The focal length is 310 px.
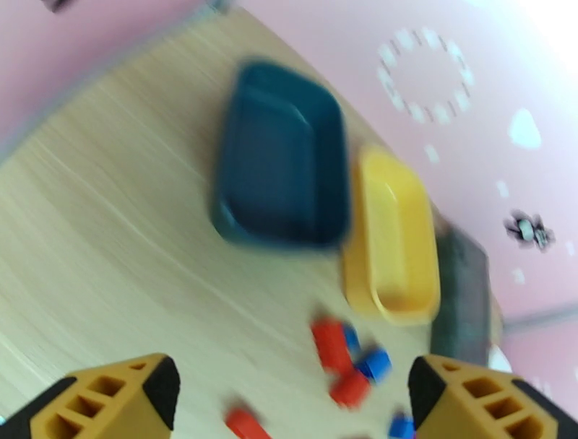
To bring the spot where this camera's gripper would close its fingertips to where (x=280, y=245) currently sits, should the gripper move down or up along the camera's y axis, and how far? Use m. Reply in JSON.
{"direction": "up", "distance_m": 0.030}

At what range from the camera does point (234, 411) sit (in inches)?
10.56

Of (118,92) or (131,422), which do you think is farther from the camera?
(118,92)

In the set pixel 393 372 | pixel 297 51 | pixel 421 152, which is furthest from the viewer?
pixel 421 152

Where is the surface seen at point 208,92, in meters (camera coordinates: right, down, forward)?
(-0.111, -0.179, 0.365)

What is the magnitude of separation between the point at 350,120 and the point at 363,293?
1.058 feet

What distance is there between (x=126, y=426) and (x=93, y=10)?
0.397 m

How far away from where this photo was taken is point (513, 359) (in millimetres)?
684

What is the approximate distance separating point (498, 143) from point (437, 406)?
0.545 meters

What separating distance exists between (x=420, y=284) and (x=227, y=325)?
30.9 cm

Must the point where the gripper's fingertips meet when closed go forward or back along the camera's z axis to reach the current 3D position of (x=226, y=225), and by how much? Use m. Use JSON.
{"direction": "forward", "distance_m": 0.185}

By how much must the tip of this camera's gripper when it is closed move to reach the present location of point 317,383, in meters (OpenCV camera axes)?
(0.030, 0.145, 0.246)

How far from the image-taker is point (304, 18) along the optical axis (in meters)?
0.438

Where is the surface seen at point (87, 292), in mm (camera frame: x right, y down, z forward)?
(-190, 62, 227)

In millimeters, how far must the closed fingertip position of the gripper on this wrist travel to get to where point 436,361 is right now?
45

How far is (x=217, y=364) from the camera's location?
0.918 ft

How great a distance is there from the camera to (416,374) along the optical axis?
0.286 ft

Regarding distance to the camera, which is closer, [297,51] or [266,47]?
[266,47]

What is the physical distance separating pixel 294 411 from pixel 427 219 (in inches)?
13.89

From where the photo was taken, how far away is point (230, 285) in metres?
0.314

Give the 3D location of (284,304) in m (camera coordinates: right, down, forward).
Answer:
(-0.008, 0.090, 0.344)

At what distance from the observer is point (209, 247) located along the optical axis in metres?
0.313

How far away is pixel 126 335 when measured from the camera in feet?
0.779

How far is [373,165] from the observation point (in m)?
0.460

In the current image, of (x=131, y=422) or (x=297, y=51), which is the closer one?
(x=131, y=422)

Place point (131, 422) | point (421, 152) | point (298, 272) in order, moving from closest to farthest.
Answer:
point (131, 422) → point (298, 272) → point (421, 152)

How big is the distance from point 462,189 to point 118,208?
0.609m
